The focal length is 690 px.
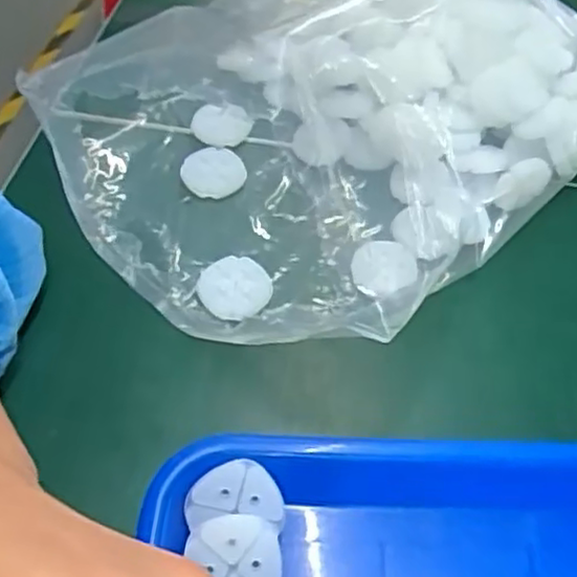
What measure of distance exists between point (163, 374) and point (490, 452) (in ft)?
0.501

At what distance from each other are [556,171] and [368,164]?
11.5 cm

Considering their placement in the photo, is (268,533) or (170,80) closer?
(268,533)

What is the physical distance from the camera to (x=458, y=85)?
0.415 m

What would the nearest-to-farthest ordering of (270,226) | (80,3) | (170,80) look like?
(270,226), (170,80), (80,3)

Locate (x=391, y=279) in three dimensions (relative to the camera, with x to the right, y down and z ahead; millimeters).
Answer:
(54, -5, 361)

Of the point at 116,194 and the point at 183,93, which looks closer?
the point at 116,194

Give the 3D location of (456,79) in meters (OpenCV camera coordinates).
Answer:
(0.105, -0.131, 0.417)

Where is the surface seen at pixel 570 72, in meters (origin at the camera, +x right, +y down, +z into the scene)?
(0.176, -0.134, 0.408)

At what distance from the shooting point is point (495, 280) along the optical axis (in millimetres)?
364

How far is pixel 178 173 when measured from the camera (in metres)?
0.412

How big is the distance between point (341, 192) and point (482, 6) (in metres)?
0.139

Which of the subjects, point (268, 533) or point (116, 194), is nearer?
point (268, 533)

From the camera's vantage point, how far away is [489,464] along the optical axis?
0.284m

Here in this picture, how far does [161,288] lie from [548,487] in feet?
0.667

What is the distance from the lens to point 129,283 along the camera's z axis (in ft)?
1.214

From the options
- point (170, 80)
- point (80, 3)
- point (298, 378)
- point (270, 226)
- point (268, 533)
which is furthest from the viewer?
point (80, 3)

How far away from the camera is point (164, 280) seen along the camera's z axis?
1.185ft

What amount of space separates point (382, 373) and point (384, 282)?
49mm

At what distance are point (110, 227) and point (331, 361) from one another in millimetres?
142

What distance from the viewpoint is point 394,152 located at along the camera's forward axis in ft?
1.362

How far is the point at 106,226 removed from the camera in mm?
382

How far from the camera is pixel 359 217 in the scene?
402mm
